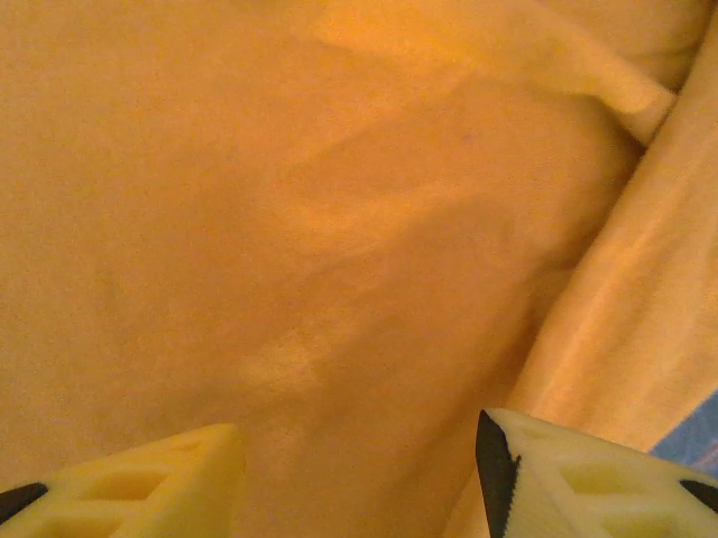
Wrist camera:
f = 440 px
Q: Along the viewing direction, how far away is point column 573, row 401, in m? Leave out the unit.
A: 0.125
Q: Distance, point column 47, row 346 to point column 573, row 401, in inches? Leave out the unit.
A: 5.8
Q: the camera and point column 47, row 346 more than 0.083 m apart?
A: yes
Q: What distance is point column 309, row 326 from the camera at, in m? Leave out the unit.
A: 0.128
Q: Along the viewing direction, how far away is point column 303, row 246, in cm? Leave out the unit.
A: 12.7
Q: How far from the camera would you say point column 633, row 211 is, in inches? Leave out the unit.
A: 4.9
